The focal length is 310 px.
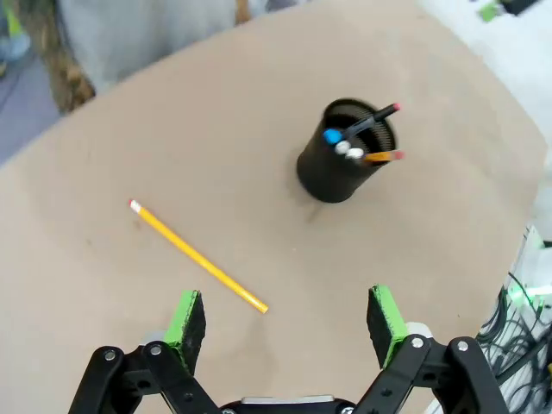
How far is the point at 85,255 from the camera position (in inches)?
11.39

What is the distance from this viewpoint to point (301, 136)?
0.391 metres

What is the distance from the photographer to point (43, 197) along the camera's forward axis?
0.296 meters

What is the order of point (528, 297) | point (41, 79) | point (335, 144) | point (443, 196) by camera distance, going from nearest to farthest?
1. point (335, 144)
2. point (443, 196)
3. point (528, 297)
4. point (41, 79)

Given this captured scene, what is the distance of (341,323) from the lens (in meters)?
0.324

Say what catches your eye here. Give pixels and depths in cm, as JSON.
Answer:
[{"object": "orange pencil", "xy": [381, 155], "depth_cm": 27.8}]

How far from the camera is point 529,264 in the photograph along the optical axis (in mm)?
563

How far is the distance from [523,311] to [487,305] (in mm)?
340

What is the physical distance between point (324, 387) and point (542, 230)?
192.8cm

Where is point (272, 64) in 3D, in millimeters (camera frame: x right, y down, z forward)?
(-5, -216, 426)

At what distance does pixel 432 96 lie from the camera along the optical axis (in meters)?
0.485

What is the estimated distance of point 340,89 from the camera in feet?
1.430

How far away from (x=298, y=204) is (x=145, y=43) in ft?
1.076

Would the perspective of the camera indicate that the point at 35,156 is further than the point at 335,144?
Yes

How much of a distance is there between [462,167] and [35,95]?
1.851 meters

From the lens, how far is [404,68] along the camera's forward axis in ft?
1.615

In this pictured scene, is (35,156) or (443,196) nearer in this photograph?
(35,156)

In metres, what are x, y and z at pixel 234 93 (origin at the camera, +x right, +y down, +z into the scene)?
(-0.055, -0.156, 0.394)
